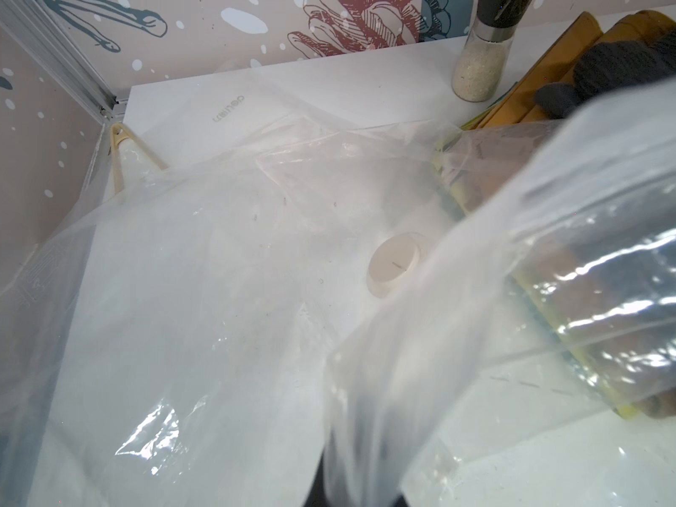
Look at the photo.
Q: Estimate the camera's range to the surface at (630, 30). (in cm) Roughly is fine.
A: 23 cm
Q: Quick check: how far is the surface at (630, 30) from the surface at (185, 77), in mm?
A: 591 mm
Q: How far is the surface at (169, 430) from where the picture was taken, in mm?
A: 274 mm
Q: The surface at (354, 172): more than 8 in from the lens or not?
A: yes
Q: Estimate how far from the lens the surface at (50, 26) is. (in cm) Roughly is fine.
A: 41 cm
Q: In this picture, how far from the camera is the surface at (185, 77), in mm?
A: 499 mm
